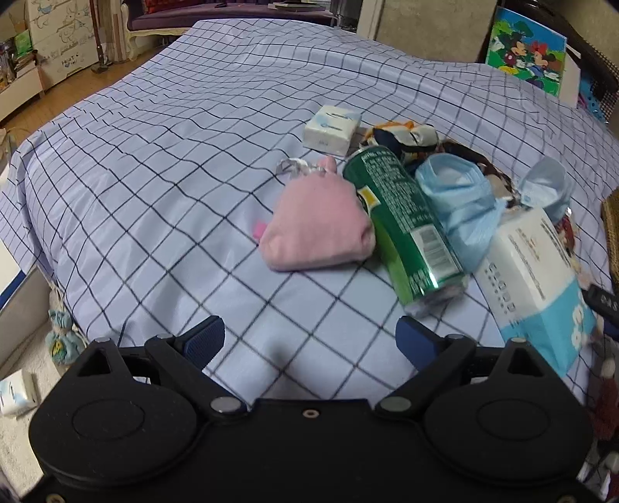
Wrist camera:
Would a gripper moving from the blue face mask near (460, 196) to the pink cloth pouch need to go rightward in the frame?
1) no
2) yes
1) no
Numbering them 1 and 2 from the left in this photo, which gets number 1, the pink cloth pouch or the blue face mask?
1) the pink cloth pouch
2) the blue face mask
1) the pink cloth pouch
